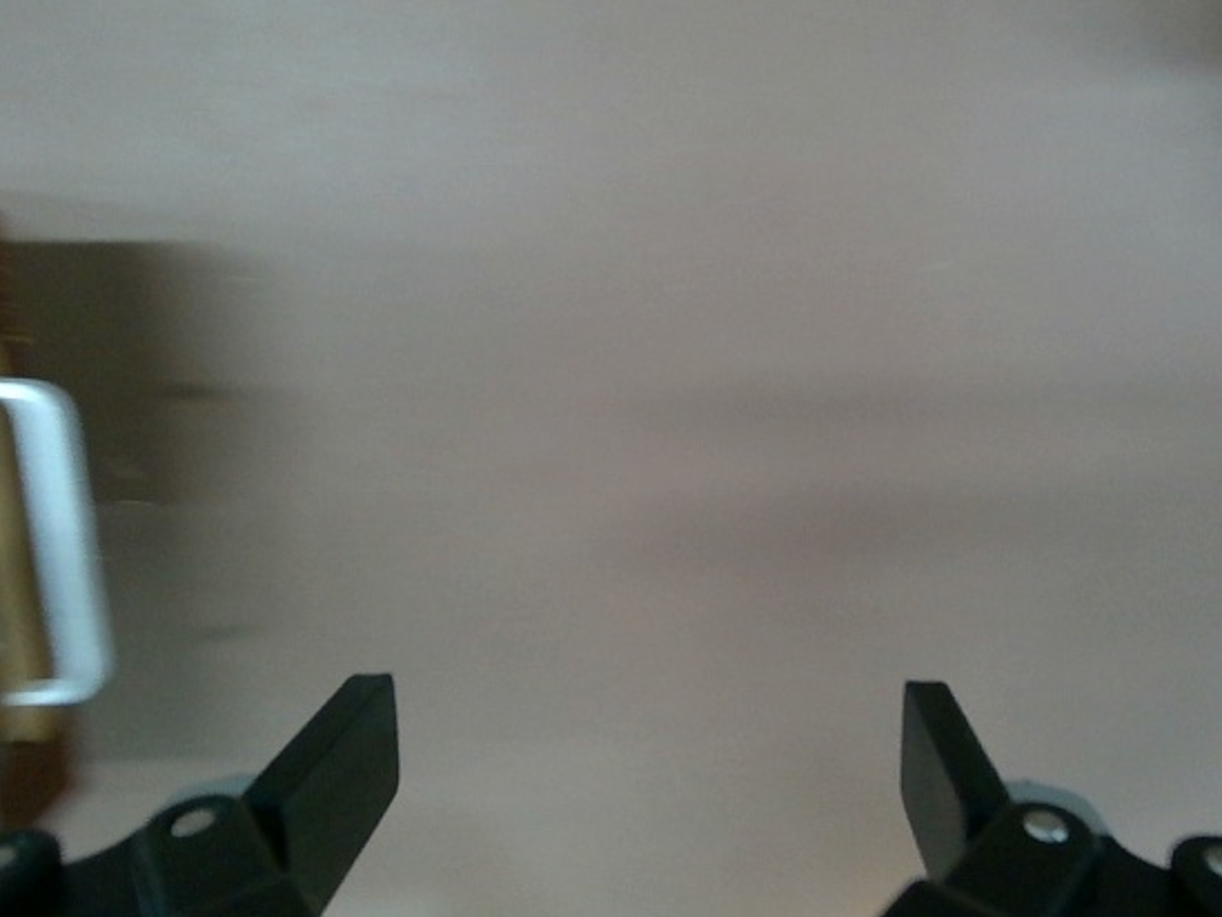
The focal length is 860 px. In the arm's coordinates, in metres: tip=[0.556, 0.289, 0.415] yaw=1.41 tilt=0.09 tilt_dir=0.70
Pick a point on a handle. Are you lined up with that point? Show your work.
Handle: at (54, 544)
Going straight down, the gripper lands at: (647, 367)
Offset right in the picture ≈ -0.307 m
Offset up in the picture ≈ -0.063 m
Picture right, in the arm's axes = (cos(yaw), sin(yaw)) = (cos(1.41), sin(1.41)) = (0.160, 0.987)
Picture up, in the arm's axes = (-sin(yaw), cos(yaw)) = (-0.987, 0.160)
Move = offset right × picture right + offset up × picture up = -0.307 × (0.160, 0.987) + (-0.063) × (-0.987, 0.160) = (0.013, -0.313) m
New position = tip + move = (0.556, 0.289) + (0.013, -0.313) = (0.569, -0.024) m
Distance to move = √(0.013² + (-0.313)²) = 0.313 m
Lined up (within 0.02 m)? 0.313 ≥ 0.02, so no
